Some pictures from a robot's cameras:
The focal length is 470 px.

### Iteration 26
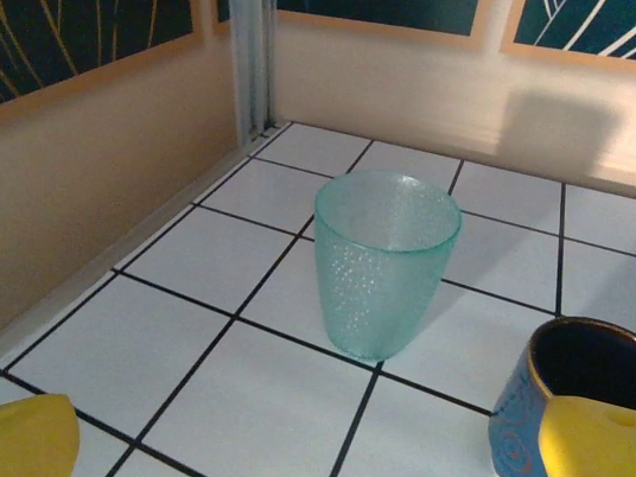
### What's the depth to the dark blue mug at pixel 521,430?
About 20.3 cm.

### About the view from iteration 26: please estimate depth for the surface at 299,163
About 48.8 cm.

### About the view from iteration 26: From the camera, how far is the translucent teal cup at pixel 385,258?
About 22.2 cm.


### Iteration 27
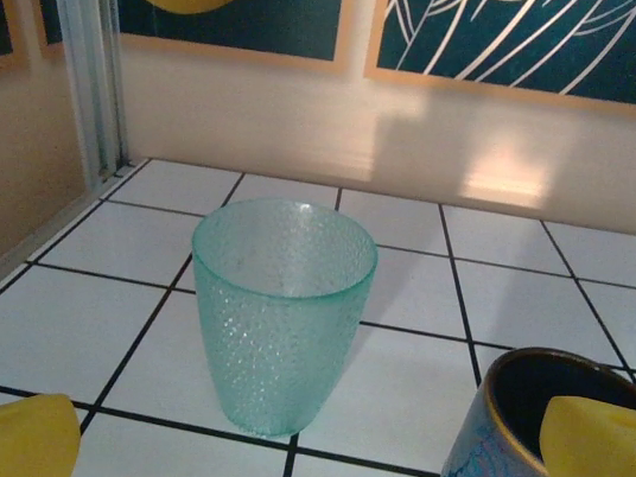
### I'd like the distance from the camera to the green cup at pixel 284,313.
About 16.7 cm.

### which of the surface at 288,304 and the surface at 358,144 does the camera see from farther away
The surface at 358,144.

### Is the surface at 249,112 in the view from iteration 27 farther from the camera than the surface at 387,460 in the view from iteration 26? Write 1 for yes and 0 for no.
1

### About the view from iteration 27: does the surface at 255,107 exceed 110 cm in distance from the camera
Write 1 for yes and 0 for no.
0

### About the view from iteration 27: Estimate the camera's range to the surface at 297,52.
About 45.8 cm.

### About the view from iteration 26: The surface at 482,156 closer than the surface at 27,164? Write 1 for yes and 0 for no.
0

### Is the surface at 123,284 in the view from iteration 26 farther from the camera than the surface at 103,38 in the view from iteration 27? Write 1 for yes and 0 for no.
0

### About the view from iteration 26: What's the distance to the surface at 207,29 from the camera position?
About 48.8 cm.

